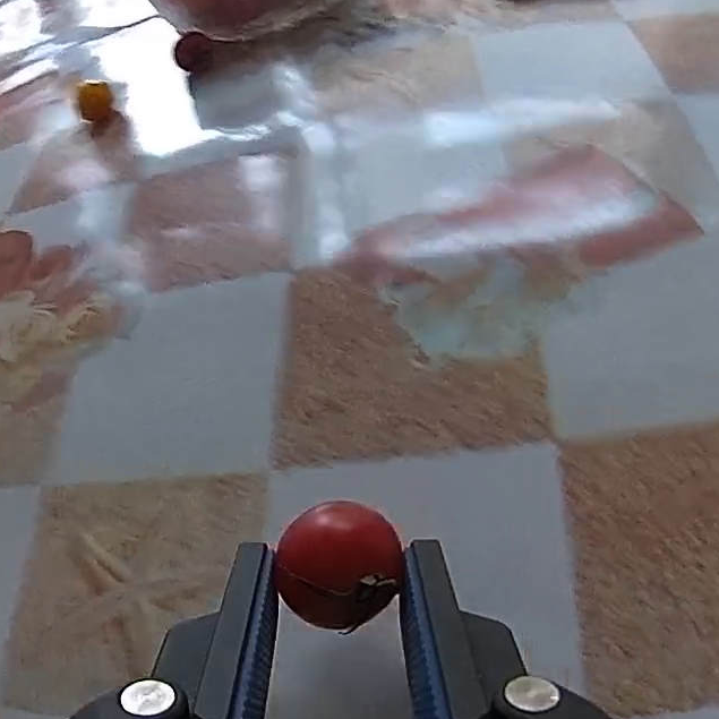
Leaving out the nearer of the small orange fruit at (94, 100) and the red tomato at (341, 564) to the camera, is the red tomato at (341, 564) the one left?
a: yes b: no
b: no
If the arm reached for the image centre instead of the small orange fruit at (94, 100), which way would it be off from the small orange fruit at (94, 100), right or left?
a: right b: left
a: right
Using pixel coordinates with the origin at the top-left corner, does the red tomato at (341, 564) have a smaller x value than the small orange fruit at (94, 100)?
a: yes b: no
b: no
